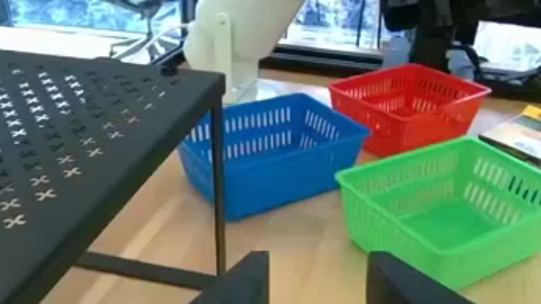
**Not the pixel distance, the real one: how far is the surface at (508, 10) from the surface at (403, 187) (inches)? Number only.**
8.1

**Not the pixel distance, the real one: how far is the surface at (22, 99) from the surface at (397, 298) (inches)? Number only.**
8.0

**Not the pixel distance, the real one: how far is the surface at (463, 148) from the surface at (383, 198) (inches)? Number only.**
3.7

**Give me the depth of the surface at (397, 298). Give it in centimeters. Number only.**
8.3

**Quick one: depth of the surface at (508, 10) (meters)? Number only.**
0.482

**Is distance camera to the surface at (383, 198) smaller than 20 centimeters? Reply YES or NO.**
NO.

